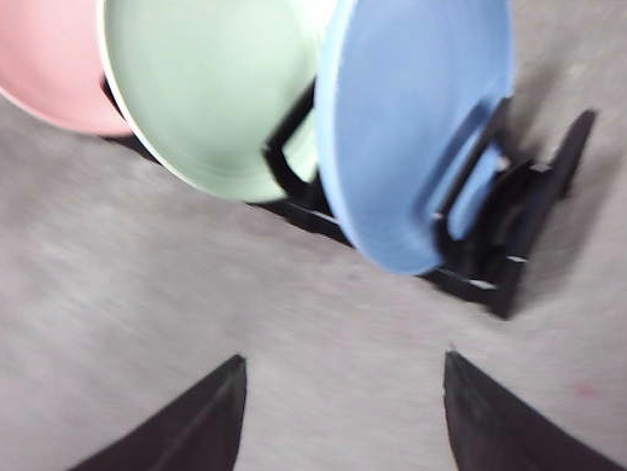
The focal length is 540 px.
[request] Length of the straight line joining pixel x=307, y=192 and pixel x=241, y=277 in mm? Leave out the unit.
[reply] 76
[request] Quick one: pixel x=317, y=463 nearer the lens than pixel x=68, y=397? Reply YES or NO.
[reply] YES.
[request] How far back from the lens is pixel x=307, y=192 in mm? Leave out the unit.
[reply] 378
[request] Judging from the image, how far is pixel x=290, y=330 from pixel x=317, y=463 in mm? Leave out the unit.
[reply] 84
